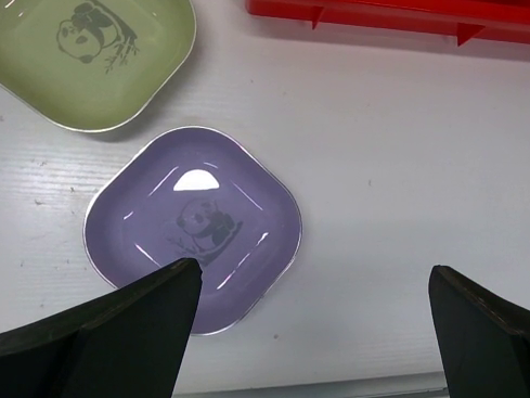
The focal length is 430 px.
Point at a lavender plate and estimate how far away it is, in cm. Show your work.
Position in the image: (193, 196)
Edge pixels: (123, 168), (263, 294)
Apparent size = √((263 - 123)² + (294 - 168)²) = 188 px
Physical size ≈ 14.7 cm
Depth = focal length · physical size / apparent size = 430 · 14.7 / 188 = 33.6 cm
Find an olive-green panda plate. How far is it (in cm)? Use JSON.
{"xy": [87, 35], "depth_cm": 33.5}
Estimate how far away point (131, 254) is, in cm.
34.1
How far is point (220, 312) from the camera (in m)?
0.353
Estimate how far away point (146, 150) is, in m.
0.320
